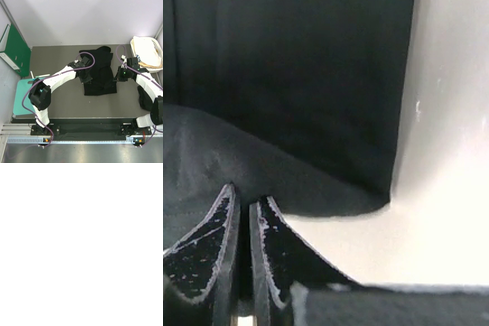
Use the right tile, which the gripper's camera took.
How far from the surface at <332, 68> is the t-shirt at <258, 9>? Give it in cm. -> 5 centimetres.
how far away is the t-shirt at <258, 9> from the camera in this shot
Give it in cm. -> 24 centimetres.
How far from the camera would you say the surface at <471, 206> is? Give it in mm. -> 244 millimetres.
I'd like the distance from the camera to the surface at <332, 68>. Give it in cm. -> 24 centimetres.
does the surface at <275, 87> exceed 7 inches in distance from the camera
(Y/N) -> Y.
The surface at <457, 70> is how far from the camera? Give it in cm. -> 22 centimetres.
